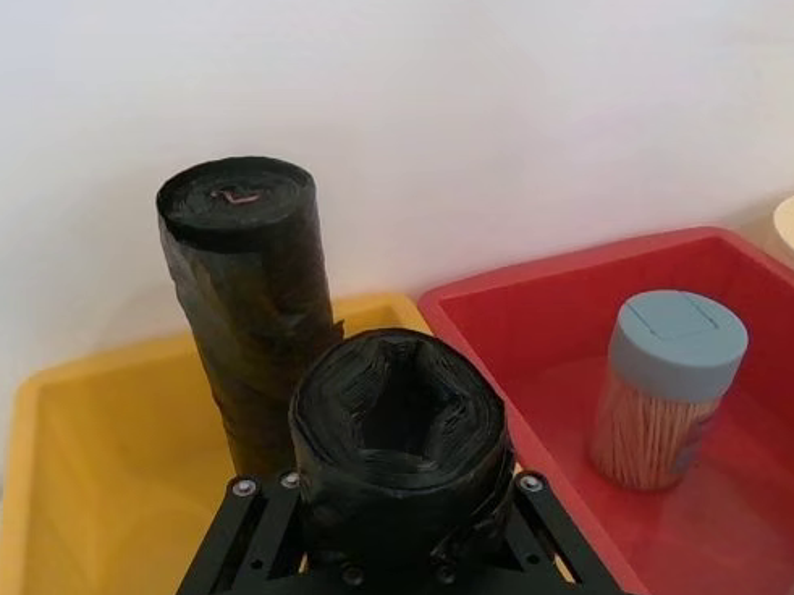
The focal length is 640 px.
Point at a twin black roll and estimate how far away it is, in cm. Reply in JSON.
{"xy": [241, 244], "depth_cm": 17.3}
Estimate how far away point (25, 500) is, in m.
0.224
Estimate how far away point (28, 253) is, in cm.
25.0
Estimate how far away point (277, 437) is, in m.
0.216
